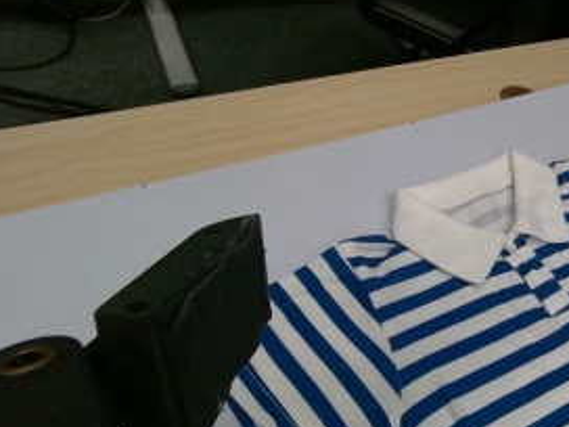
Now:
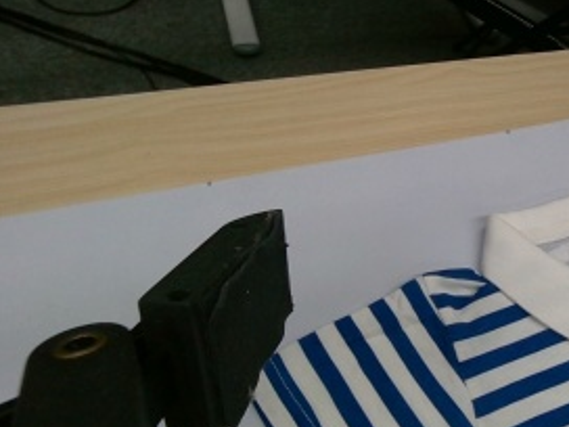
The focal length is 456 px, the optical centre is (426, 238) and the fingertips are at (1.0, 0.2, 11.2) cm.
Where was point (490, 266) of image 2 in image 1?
[399, 231]
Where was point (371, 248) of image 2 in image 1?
[293, 225]
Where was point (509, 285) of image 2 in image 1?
[417, 245]
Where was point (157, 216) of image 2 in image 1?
[95, 216]
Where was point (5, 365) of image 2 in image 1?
out of view
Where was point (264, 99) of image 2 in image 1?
[192, 114]
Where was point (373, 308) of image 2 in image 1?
[297, 274]
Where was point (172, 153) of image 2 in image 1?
[107, 166]
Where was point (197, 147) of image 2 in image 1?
[131, 159]
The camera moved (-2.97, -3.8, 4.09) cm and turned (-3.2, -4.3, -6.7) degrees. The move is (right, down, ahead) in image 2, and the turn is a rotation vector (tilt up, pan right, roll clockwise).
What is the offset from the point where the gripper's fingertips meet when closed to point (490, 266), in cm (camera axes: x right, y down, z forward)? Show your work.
Same point in image 1: (399, 231)
Lens distortion: small
Corrected for the turn = (399, 231) rotated by (3.2, 4.3, 6.7) degrees = (436, 204)
Shift in y = 204 − 266 = -62 px
Pixels from centre = 204 − 238 = -34 px
Depth = (focal length × move down − pixels from centre × move ahead) ÷ shift = (456 × (-3.8) − (-34) × 4.09) ÷ (-62) = (-1732.8 − (-139.06)) ÷ (-62) = -1593.74 ÷ (-62) = 25.7 cm
Right of the camera = (x − centre x) × depth ÷ focal length = (490 − 426) × 25.7 ÷ 456 = 3.6 cm
Down from the camera = (y − centre y) × depth ÷ focal length = (266 − 238) × 25.7 ÷ 456 = 1.6 cm
From the fingertips = (right, down, depth) − fingertips = (3.6, 1.6, 25.7) − (1.0, 0.2, 11.2) = (2.6, 1.4, 14.5) cm
Is that point where the fingertips would close? no
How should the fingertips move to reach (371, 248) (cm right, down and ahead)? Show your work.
Same point in image 1: (293, 225)
Lens distortion: small
Corrected for the turn = (293, 225) rotated by (3.2, 4.3, 6.7) degrees = (333, 187)
Shift in y = 187 − 248 = -61 px
Pixels from centre = 187 − 238 = -51 px
Depth = (focal length × move down − pixels from centre × move ahead) ÷ shift = (456 × (-3.8) − (-51) × 4.09) ÷ (-61) = (-1732.8 − (-208.59)) ÷ (-61) = -1524.21 ÷ (-61) = 25.0 cm
Right of the camera = (x − centre x) × depth ÷ focal length = (371 − 426) × 25.0 ÷ 456 = -3.0 cm
Down from the camera = (y − centre y) × depth ÷ focal length = (248 − 238) × 25.0 ÷ 456 = 0.5 cm
From the fingertips = (right, down, depth) − fingertips = (-3.0, 0.5, 25.0) − (1.0, 0.2, 11.2) = (-4.0, 0.3, 13.8) cm
Is that point where the fingertips would close? no
